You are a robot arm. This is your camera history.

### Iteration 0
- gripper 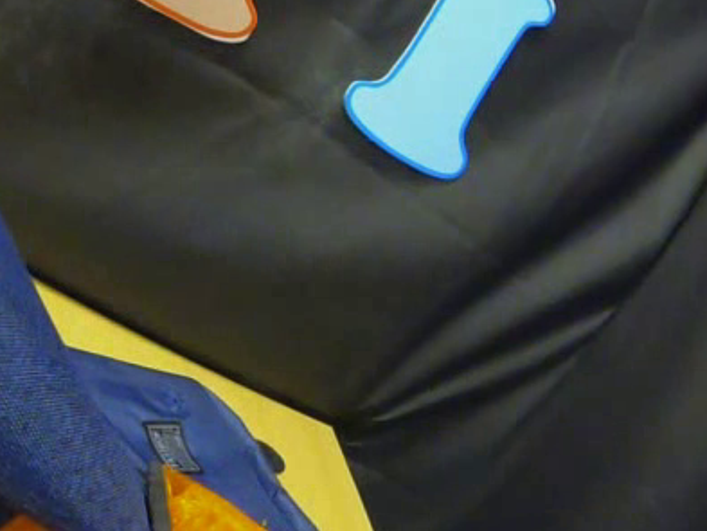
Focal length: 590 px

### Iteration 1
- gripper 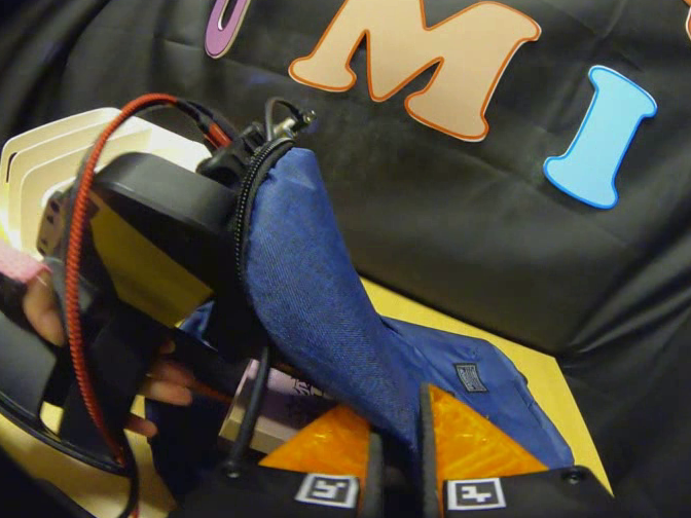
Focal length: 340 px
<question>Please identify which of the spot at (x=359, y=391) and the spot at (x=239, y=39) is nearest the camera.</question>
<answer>Should be the spot at (x=359, y=391).</answer>
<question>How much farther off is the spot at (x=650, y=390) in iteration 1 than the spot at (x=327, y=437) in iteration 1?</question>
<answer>About 16.9 inches.</answer>
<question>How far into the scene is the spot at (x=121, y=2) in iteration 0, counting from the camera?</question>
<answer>It's 17.8 inches away.</answer>
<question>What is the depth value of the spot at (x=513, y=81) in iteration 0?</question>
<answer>Roughly 25.5 inches.</answer>
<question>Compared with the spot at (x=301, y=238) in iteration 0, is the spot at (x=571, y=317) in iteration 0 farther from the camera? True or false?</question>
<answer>true</answer>
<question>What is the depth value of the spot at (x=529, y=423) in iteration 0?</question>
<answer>That's 36.6 inches.</answer>
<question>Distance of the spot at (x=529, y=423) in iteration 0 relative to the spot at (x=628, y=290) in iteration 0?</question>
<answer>The distance is about 11.6 inches.</answer>
